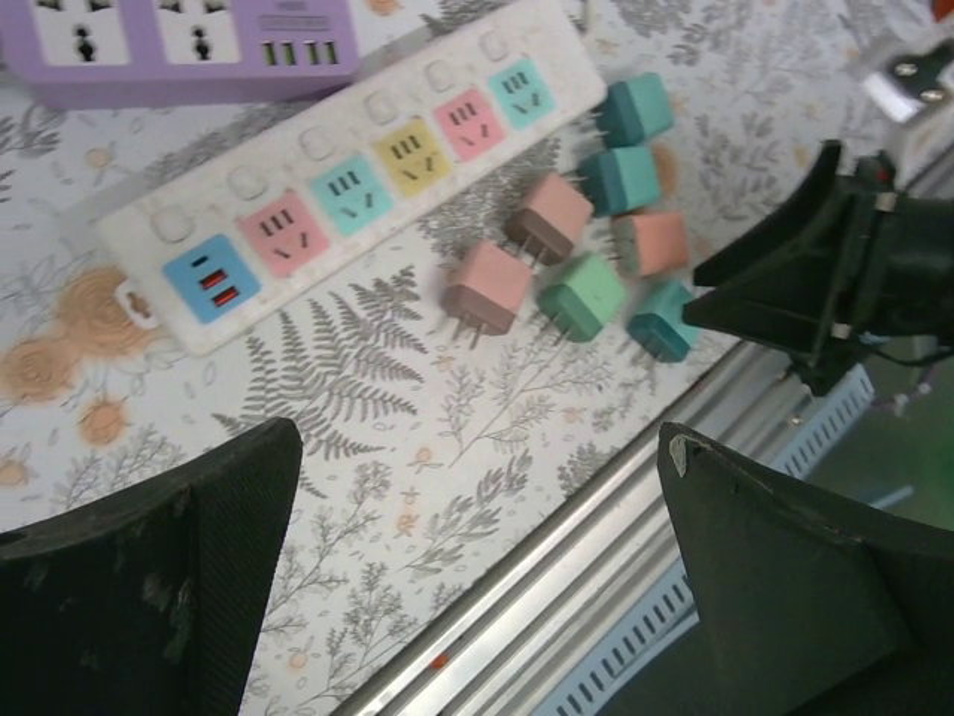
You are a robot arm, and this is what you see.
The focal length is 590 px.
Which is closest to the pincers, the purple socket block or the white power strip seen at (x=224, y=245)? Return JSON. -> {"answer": "white power strip"}
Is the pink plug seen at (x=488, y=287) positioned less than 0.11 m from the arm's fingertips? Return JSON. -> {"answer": false}
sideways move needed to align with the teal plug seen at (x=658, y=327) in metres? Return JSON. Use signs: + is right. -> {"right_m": 0.125}
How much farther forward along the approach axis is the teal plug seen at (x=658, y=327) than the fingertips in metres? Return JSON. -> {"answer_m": 0.196}
